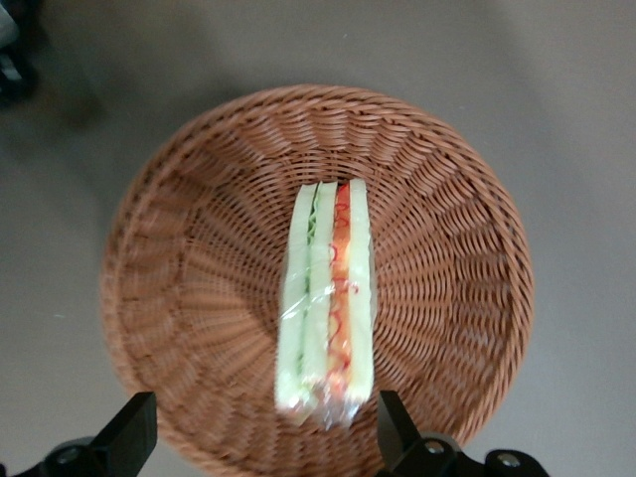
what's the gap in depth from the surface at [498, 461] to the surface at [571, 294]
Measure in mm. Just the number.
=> 220
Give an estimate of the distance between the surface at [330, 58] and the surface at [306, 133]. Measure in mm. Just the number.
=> 67
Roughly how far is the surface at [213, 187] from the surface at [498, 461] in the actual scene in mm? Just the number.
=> 234
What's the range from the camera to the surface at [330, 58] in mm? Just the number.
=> 283
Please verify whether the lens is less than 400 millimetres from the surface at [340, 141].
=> yes
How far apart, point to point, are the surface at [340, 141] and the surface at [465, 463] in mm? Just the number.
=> 213
